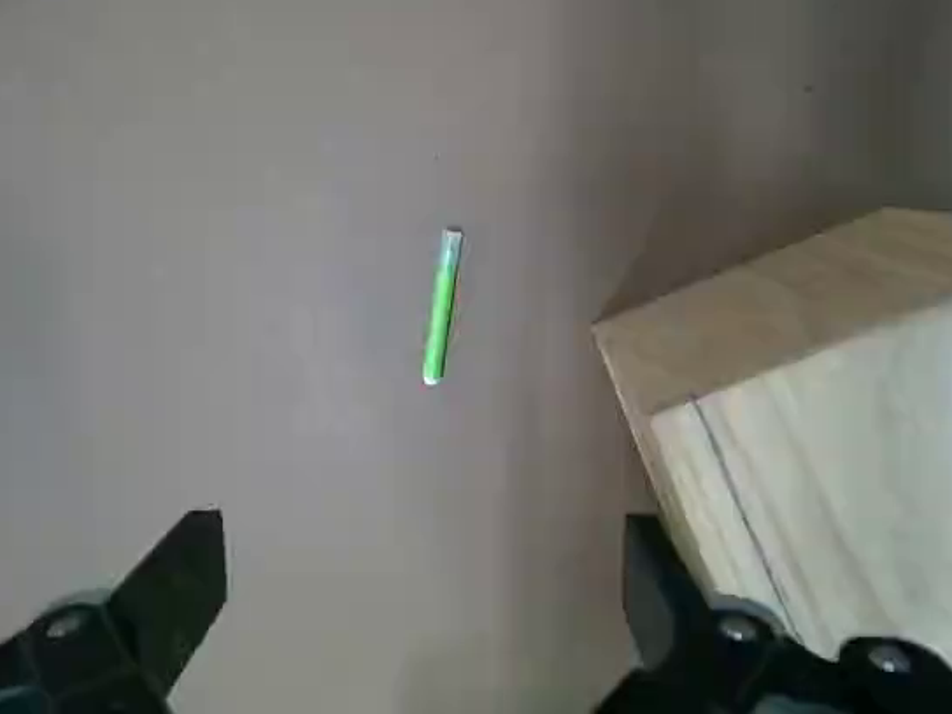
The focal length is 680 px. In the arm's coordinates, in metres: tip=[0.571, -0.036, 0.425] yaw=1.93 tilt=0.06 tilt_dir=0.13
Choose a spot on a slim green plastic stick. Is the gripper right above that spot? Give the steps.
Slim green plastic stick: at (451, 239)
Where the gripper would land: (469, 270)
Error right in the picture ≈ -0.015 m
Error up in the picture ≈ 0.026 m
Picture right, in the arm's axes = (cos(yaw), sin(yaw)) = (cos(1.93), sin(1.93)) = (-0.352, 0.936)
Picture up, in the arm's axes = (-sin(yaw), cos(yaw)) = (-0.936, -0.352)
Move = error right * picture right + error up * picture up = -0.015 * (-0.352, 0.936) + 0.026 * (-0.936, -0.352) = (-0.019, -0.023) m
Goal = tip + move = (0.571, -0.036) + (-0.019, -0.023) = (0.552, -0.059) m
Distance to move = sqrt((-0.019)^2 + (-0.023)^2) = 0.030 m
Lined up (within 0.02 m)? 0.030 >= 0.02, so no
